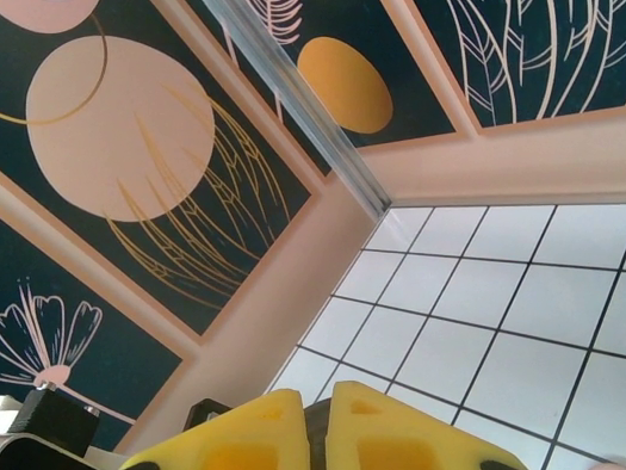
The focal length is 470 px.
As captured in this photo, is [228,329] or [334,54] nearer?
[334,54]

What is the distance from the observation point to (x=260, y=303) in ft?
2.563

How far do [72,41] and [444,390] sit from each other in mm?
631

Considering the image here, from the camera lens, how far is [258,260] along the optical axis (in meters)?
0.779

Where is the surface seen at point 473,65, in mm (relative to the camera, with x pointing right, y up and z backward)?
(196, 207, -574)

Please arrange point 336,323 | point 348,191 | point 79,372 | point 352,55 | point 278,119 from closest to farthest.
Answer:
point 79,372
point 352,55
point 336,323
point 278,119
point 348,191

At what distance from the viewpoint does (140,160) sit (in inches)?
26.05

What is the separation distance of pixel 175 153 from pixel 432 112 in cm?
37.7

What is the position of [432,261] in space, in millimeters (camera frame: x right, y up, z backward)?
(175, -39, -692)

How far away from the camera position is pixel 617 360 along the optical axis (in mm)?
441

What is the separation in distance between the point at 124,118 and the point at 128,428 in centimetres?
43.6

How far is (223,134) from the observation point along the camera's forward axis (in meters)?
0.735

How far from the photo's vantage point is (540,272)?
0.562m

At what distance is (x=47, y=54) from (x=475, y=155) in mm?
592

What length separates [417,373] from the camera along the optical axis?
1.866 feet

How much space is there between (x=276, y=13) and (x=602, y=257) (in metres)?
0.545

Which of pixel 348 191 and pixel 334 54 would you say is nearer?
pixel 334 54

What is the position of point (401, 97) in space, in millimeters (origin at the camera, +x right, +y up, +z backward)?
(128, 200, -686)

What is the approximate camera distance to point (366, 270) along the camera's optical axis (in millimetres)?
773

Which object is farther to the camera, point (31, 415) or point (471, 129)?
point (471, 129)

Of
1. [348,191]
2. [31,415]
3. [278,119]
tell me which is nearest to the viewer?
[31,415]

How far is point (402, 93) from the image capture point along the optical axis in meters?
0.678

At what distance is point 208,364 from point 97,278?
0.704ft
